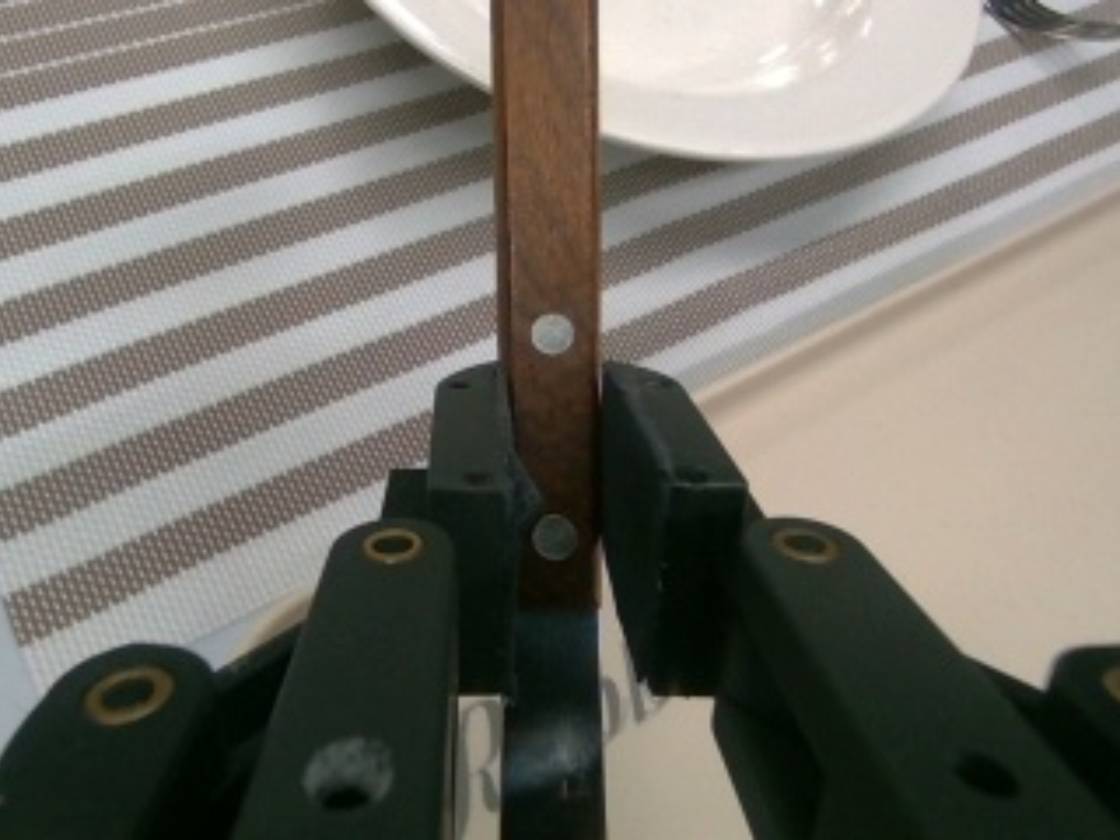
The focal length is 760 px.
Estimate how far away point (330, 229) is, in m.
0.203
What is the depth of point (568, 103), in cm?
9.5
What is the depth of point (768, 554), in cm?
7.2
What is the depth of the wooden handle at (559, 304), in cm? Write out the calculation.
Physical size ≈ 1.2 cm
Opposite edges: (498, 304), (596, 304)
Size in pixels = 596 - 498 = 98 px
Distance from the camera = focal length · physical size / size in pixels = 760 · 1.2 / 98 = 9.3 cm
